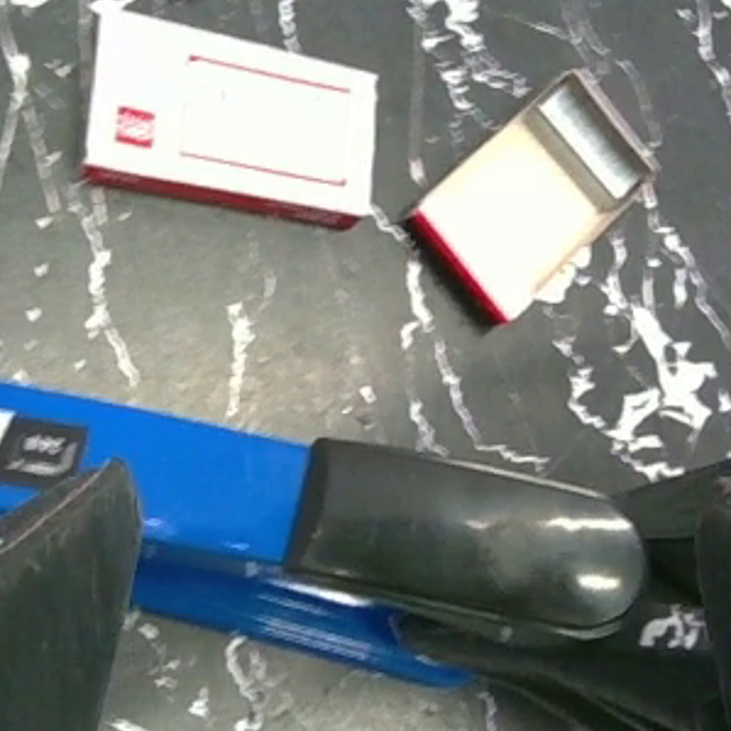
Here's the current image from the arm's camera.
Query: Test: the red-and-white box seen at (233, 121) width greater than 3 cm? (yes/no)
Result: Yes.
Query: Find the distance between the red-and-white box seen at (233, 121) and the camera. Answer in cm.
Result: 25.4
Query: Tell me the actual length of the red-and-white box seen at (233, 121). Answer in cm.
Result: 6.8
